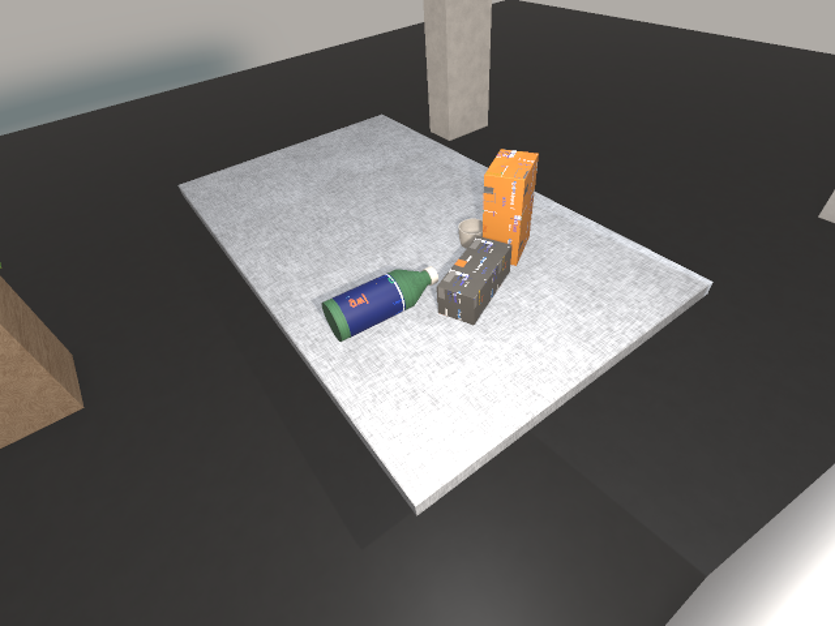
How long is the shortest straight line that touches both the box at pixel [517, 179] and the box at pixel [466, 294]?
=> 1.2 cm
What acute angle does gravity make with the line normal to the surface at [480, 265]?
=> 0 deg
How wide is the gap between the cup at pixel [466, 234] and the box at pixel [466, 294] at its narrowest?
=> 3.5 cm
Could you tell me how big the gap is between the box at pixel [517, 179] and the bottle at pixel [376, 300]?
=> 11.5 cm
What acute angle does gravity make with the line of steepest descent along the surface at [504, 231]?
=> 0 deg
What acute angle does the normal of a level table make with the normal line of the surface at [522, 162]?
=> 0 deg
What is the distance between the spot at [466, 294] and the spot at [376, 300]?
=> 13.7 cm
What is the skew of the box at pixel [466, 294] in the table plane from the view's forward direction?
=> 34 deg
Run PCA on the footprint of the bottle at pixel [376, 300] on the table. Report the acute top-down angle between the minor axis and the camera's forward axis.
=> 32 deg
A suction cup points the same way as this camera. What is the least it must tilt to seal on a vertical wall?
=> 44 deg
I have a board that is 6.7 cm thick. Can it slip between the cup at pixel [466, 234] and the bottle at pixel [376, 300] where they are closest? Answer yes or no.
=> Yes
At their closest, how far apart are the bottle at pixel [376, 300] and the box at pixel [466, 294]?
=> 2.0 cm
